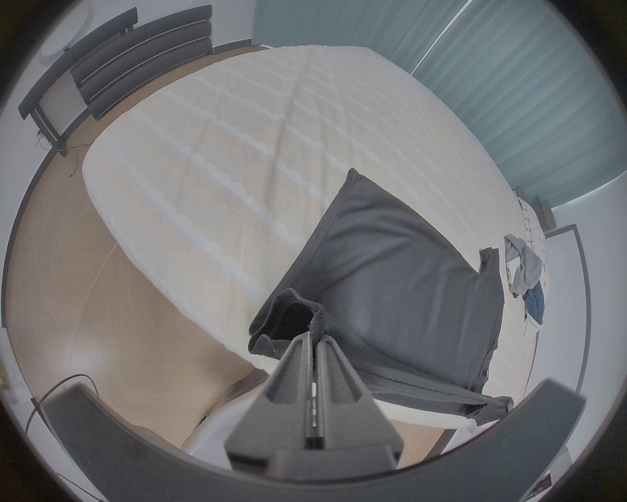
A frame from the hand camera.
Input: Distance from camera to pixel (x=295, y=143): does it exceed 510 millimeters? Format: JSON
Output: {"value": false}
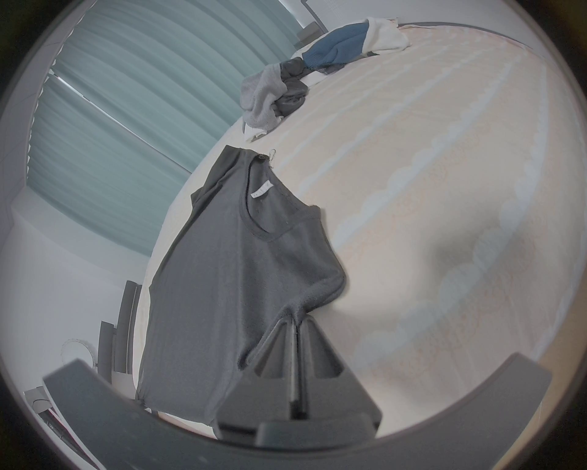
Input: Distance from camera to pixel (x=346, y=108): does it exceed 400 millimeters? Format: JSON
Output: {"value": false}
